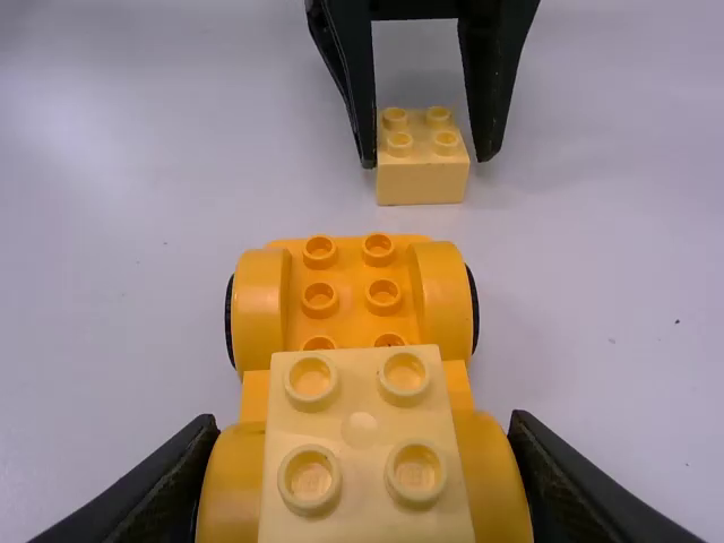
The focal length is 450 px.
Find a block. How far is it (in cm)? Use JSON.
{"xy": [423, 161], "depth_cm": 15.4}
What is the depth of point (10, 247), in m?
0.157
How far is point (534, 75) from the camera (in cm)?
23.1
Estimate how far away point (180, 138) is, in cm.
19.9
